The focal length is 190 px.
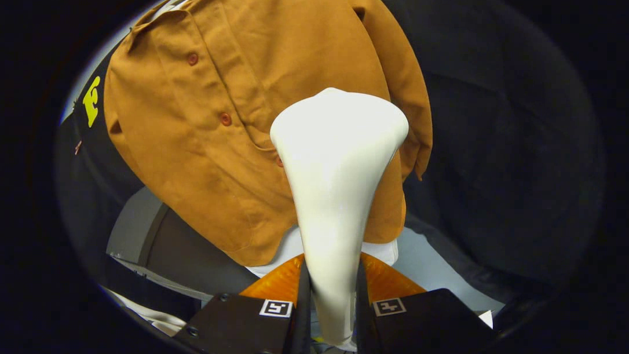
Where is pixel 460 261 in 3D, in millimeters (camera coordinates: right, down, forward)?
(808, 560, 734)

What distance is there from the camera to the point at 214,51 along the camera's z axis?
13.4cm

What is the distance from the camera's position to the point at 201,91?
0.528 feet

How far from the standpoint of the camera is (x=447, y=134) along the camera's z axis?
0.550 m

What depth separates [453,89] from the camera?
0.425m

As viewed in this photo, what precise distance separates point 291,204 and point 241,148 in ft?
0.350

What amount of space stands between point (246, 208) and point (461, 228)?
0.954 m

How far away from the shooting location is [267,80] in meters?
0.162

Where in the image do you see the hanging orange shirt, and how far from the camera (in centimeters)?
[236, 103], 17.4 centimeters

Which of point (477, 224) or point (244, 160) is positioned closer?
point (244, 160)

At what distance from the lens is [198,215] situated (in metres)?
0.258

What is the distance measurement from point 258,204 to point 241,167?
0.068 metres

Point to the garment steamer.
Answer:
(334, 161)

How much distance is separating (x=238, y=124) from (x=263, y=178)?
79 mm

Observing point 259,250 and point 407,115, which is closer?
point 407,115

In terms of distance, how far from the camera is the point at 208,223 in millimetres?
266

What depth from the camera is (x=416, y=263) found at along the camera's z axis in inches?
35.42

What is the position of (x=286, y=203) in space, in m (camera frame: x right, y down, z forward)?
(-0.038, 0.040, 0.248)

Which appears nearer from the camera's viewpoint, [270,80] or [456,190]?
[270,80]
